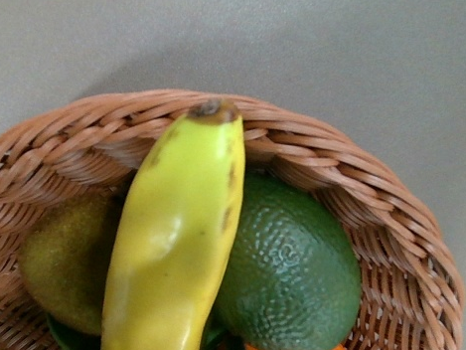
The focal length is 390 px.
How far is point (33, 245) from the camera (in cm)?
15.8
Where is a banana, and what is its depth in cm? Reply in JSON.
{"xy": [182, 207], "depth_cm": 10.4}
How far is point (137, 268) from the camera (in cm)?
11.2
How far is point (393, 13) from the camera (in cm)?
17.4
